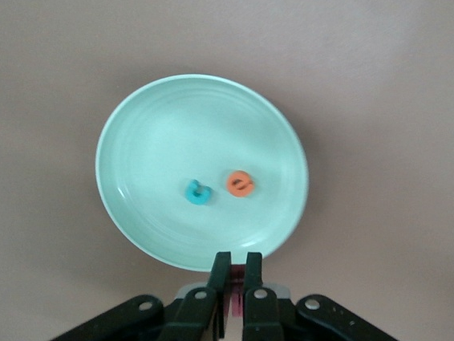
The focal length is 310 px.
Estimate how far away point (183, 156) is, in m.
0.305
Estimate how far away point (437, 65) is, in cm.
27.3
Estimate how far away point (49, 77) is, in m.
0.291
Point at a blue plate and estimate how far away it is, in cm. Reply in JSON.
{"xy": [186, 128], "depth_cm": 29.6}
